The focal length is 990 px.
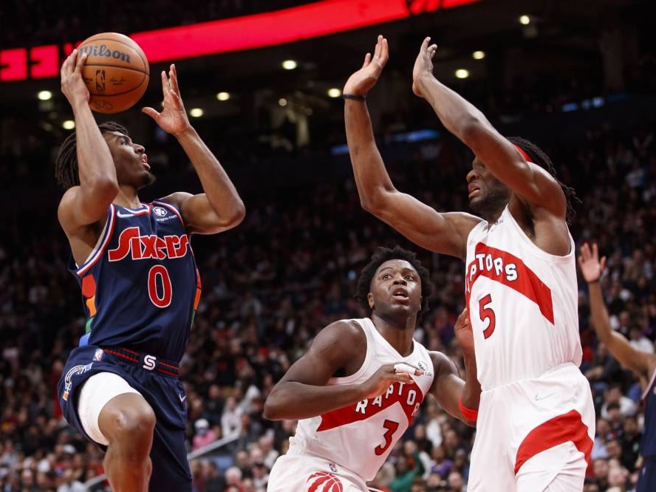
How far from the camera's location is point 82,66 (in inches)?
204

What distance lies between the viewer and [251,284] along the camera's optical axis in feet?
70.5

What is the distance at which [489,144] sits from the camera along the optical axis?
4240 mm

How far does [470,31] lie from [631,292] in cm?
1074

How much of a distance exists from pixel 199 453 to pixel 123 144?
9039 millimetres

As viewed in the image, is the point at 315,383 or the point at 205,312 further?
the point at 205,312

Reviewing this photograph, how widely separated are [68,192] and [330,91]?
24168mm

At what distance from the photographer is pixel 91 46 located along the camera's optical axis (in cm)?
526

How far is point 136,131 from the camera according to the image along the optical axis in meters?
28.4

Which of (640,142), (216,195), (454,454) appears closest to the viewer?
(216,195)

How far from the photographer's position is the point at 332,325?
5.28 m

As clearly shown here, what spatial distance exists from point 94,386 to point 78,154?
1.15 m

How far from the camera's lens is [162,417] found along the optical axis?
16.2 feet

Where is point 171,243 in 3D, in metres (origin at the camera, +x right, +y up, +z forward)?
(-0.83, 0.01, 5.21)

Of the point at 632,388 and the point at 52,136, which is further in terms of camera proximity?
the point at 52,136

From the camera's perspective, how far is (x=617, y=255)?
15.0m

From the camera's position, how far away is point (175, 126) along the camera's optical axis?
5.47m

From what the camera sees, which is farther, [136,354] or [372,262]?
[372,262]

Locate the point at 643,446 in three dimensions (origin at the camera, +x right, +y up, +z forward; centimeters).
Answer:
(222, -141, 701)

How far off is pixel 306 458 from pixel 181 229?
1.40m

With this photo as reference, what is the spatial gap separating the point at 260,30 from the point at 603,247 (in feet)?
33.9

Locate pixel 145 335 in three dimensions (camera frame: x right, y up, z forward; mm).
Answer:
(-914, -450, 4958)

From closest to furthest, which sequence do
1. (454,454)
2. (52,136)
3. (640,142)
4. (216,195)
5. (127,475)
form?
(127,475), (216,195), (454,454), (640,142), (52,136)
